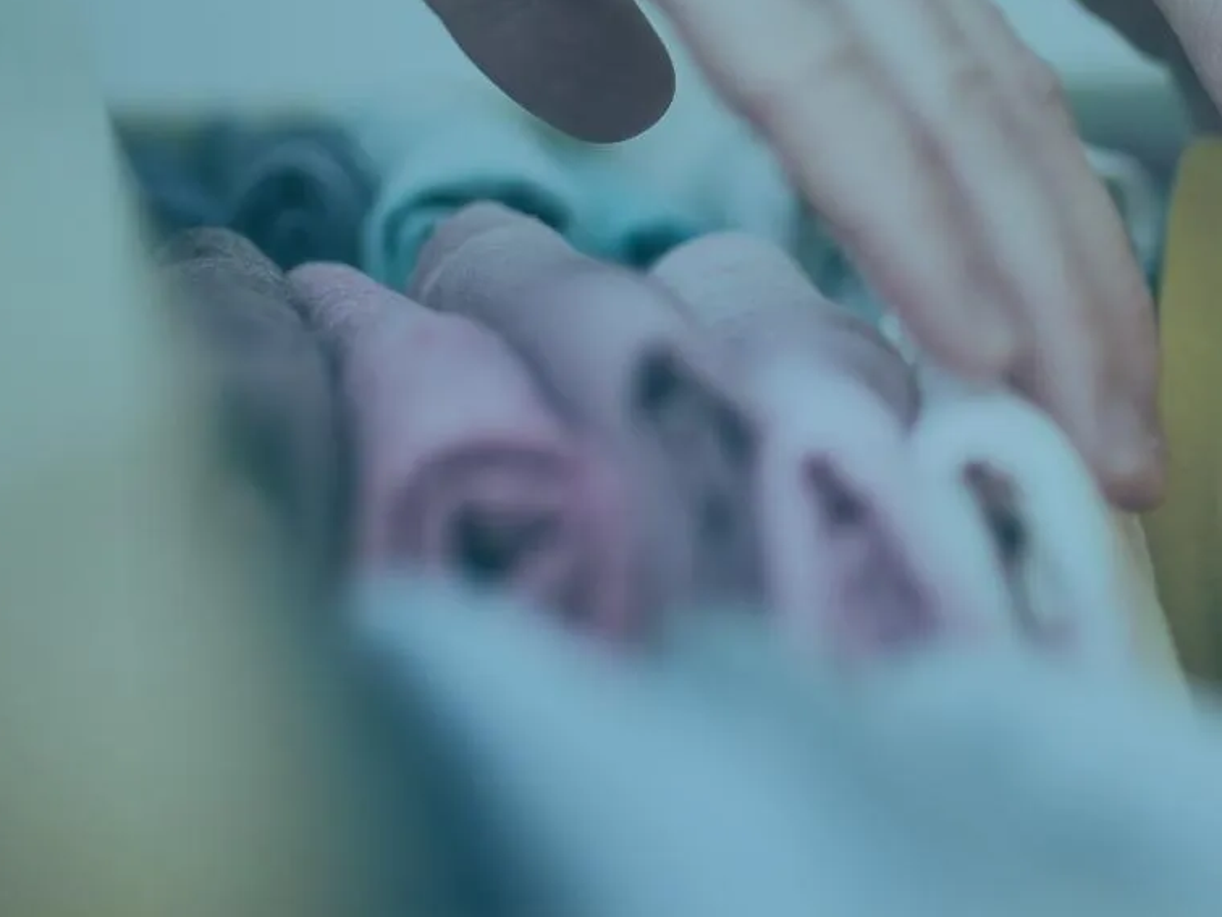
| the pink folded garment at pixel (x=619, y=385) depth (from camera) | 0.336 m |
